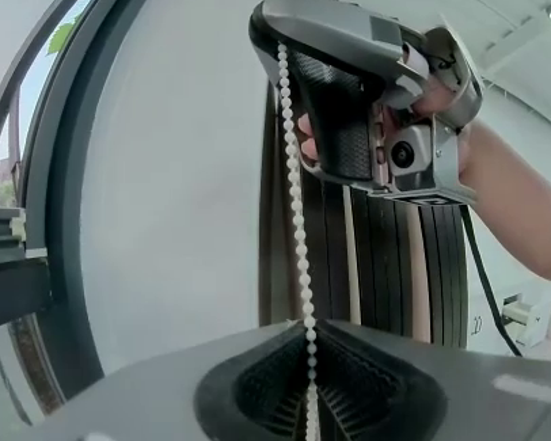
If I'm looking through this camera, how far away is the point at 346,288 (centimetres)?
27.5
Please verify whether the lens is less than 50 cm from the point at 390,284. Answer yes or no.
Yes.
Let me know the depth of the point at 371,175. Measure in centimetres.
14.2
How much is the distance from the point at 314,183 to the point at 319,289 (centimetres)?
15.0
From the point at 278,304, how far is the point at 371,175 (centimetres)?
22.8
